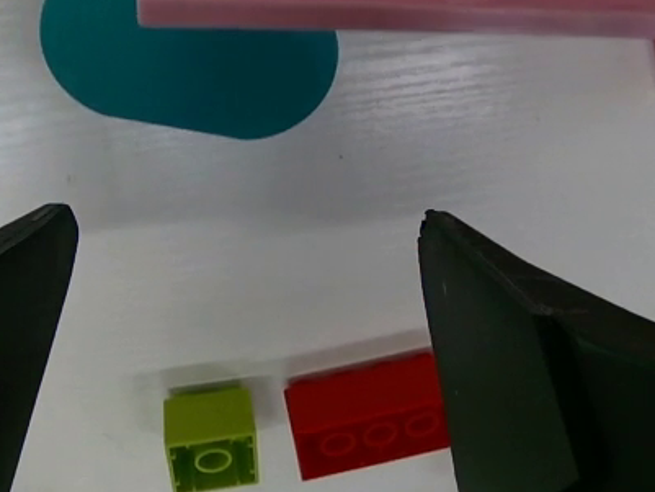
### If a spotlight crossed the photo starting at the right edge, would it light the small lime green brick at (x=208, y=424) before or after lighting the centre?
after

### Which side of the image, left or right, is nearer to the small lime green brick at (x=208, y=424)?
left

